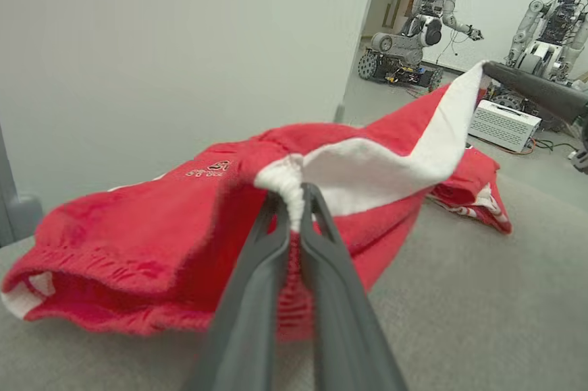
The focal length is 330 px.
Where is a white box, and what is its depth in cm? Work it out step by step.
Position in the image: (503, 125)
Opposite edges: (498, 144), (510, 107)
Size in pixels = sqrt((510 - 498)^2 + (144 - 107)^2) = 39 px
Real size ≈ 19.8 cm
Depth = focal length * real size / size in pixels = 330 * 19.8 / 39 = 167.5 cm
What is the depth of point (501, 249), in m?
0.32
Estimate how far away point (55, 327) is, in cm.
17.9
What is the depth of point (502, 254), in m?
0.31
